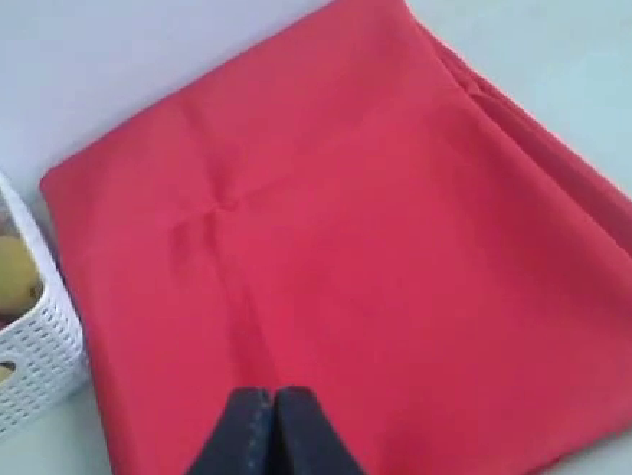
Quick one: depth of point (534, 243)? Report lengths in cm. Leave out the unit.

42.9

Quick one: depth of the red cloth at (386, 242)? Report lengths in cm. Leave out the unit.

46.3

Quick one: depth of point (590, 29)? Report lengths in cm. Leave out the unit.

54.9

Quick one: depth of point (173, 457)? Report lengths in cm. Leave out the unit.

40.4

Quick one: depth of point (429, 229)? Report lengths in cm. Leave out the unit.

46.0

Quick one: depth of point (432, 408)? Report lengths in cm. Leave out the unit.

39.0

